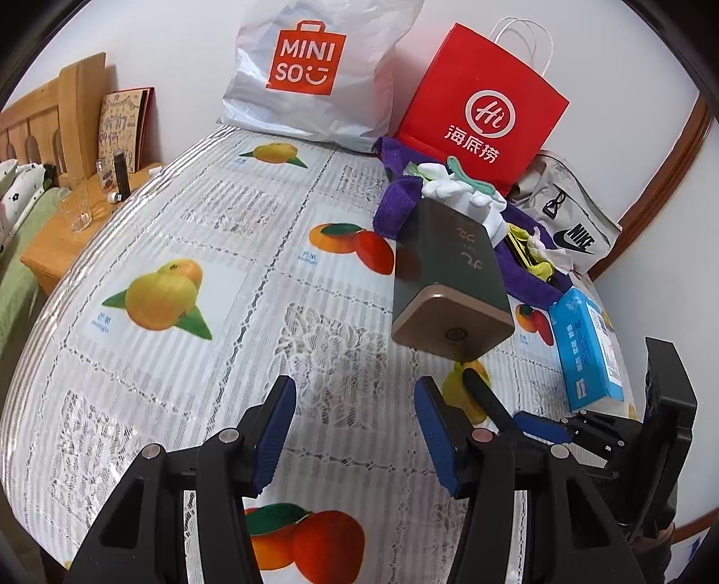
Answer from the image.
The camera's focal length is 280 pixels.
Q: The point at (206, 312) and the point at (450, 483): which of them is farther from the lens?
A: point at (206, 312)
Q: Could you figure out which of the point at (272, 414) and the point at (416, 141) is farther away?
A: point at (416, 141)
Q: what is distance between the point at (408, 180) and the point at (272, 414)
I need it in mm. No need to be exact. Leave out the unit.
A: 269
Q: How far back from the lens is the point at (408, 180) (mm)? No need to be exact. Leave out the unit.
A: 271
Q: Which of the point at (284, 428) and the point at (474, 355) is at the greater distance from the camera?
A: point at (474, 355)
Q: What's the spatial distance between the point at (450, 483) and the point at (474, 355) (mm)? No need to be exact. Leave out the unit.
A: 160
